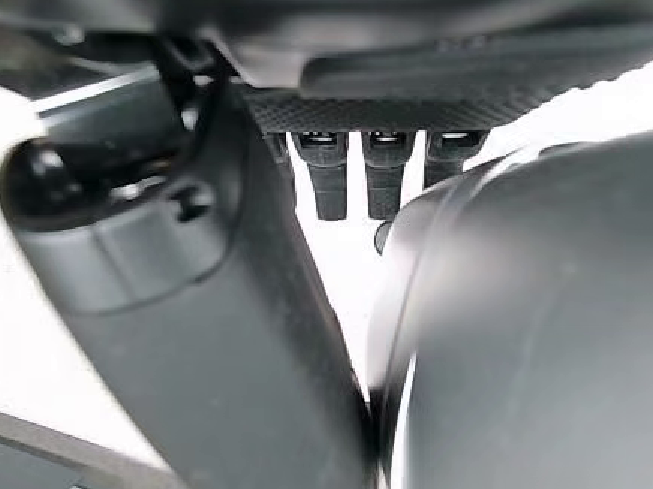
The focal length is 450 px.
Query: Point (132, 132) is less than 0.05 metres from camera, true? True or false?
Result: False
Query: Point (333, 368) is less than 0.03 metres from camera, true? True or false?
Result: False
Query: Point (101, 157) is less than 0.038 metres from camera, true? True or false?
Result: False
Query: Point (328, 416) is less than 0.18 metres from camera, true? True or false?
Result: True
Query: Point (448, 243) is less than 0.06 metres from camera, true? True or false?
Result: False
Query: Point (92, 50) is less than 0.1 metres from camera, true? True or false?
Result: True
